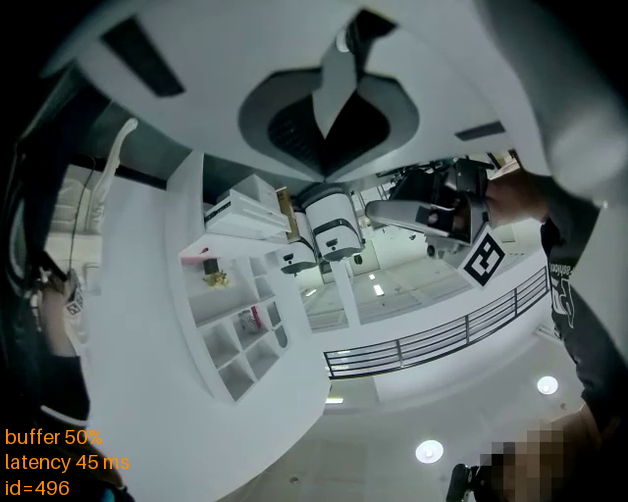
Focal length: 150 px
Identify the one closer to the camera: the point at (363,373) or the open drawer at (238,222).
the open drawer at (238,222)
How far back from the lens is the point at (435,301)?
approximately 7.7 feet
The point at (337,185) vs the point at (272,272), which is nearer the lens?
the point at (337,185)
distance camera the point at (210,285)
approximately 3.2 feet
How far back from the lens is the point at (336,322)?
approximately 10.8 feet
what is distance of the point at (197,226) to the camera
approximately 2.3 feet
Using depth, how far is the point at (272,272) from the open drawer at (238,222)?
approximately 4.5 feet
